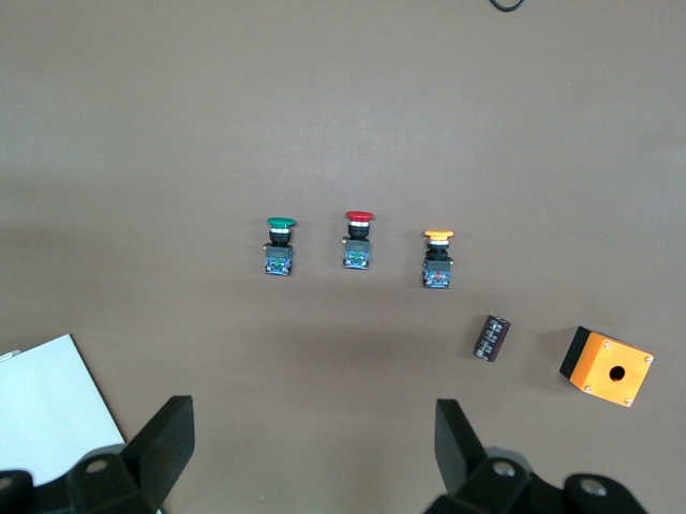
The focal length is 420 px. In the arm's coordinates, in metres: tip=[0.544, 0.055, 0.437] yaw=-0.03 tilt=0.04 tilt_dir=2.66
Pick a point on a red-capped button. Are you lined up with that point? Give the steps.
Red-capped button: pixel (362, 216)
Going straight down, the gripper lands at: (346, 269)
Error right in the image ≈ 0.024 m
Error up in the image ≈ 0.077 m
Image right, in the arm's axes = (cos(yaw), sin(yaw)) = (cos(-0.03), sin(-0.03)) = (1.000, -0.030)
Image up, in the arm's axes = (-sin(yaw), cos(yaw)) = (0.030, 1.000)
Move = error right × image right + error up × image up = 0.024 × (1.000, -0.030) + 0.077 × (0.030, 1.000) = (0.026, 0.076) m
New position = tip + move = (0.544, 0.055) + (0.026, 0.076) = (0.570, 0.131) m
Length of the move = √(0.026² + 0.076²) = 0.080 m
Lined up (within 0.02 m)? 0.080 ≥ 0.02, so no
